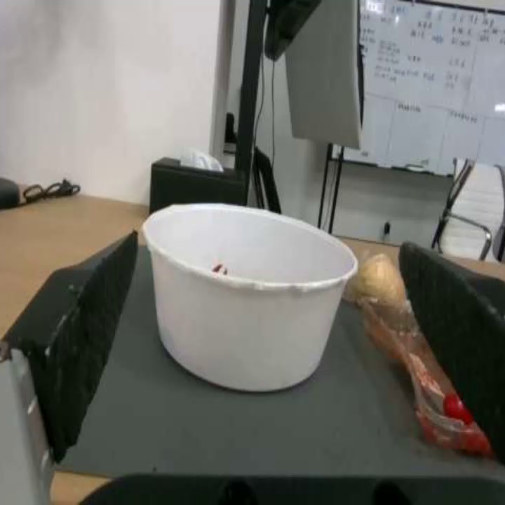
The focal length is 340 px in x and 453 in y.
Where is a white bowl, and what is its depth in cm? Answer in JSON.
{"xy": [249, 328], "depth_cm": 28.8}
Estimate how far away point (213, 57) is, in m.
0.785
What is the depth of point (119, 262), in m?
0.111
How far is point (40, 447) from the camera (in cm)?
7.3
